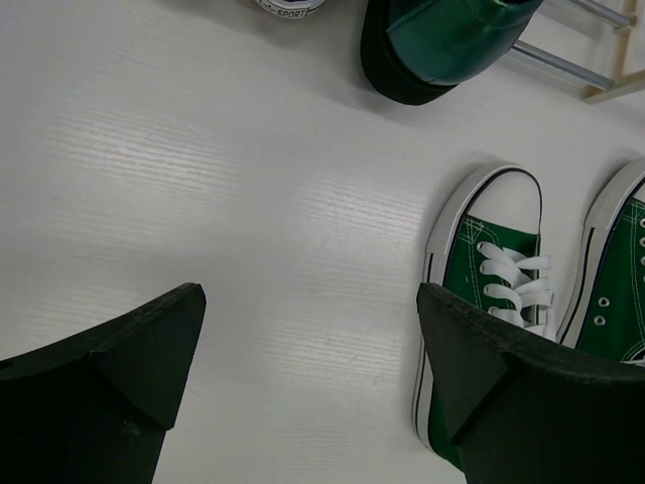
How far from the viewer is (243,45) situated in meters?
0.284

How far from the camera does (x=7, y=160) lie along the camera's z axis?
0.248m

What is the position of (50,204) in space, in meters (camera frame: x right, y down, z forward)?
(-0.180, -0.029, 0.257)

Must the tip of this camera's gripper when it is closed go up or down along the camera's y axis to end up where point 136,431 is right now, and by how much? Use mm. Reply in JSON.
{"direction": "down", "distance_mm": 30}

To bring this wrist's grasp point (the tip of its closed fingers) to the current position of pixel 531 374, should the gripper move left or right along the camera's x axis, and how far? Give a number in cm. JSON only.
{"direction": "right", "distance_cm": 4.3}

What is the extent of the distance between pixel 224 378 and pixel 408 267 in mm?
175

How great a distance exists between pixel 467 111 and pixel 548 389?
327mm

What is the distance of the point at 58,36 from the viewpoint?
0.250 metres

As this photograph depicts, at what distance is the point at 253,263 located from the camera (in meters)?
0.300

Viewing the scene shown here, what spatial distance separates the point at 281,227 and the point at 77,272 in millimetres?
144

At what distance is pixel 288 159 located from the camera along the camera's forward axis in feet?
0.988

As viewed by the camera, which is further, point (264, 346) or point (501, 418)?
point (264, 346)

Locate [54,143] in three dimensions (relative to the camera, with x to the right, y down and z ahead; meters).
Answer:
(-0.176, -0.068, 0.254)

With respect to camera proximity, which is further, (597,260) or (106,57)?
(597,260)

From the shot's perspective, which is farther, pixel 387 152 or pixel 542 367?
pixel 387 152

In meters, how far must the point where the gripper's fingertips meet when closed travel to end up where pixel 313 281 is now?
0.166

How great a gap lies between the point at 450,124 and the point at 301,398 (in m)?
0.264

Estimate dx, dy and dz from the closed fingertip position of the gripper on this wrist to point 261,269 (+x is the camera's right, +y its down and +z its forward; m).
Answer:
(-0.043, 0.001, 0.152)

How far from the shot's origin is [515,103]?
360 mm

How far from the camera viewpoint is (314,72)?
30.2 cm

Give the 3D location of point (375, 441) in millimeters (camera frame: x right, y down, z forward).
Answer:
(44, 170, 345)

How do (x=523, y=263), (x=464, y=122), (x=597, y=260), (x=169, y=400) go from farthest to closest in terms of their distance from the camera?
(x=597, y=260), (x=464, y=122), (x=523, y=263), (x=169, y=400)

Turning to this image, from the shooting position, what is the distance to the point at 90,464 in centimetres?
8.0

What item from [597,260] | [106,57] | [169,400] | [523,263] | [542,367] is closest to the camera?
[542,367]

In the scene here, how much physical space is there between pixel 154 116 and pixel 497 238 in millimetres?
271

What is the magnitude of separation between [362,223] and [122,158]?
0.182 m

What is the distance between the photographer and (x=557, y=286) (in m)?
0.394
